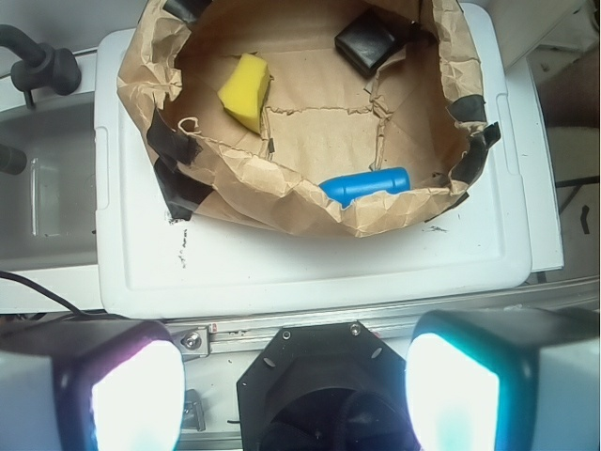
The point at (177, 18) sits eight inches from the camera.
The scene depth at the point at (419, 133) is eleven inches.
Along the camera's viewing axis, the point at (176, 26) is eight inches out.
From the viewpoint of this photo, the point at (289, 17) is twelve inches away.
